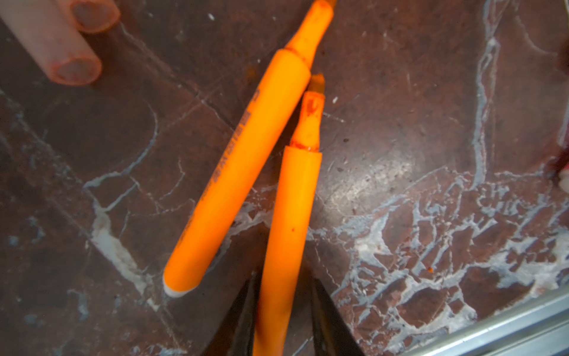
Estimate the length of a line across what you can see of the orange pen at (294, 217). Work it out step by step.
Physical size: about 1.4 cm
Edges: (273, 213), (309, 220)
Size in the image = sqrt((309 - 273)^2 + (220 - 213)^2) = 37 px
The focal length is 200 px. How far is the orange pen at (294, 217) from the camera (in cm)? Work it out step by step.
Depth = focal length * physical size / size in the image = 200 * 1.4 / 37 = 7.6 cm
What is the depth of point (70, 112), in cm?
7.9
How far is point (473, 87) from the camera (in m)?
0.085
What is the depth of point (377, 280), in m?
0.100
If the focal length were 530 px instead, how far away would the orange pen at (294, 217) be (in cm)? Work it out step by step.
Depth = focal length * physical size / size in the image = 530 * 1.4 / 37 = 20.1 cm
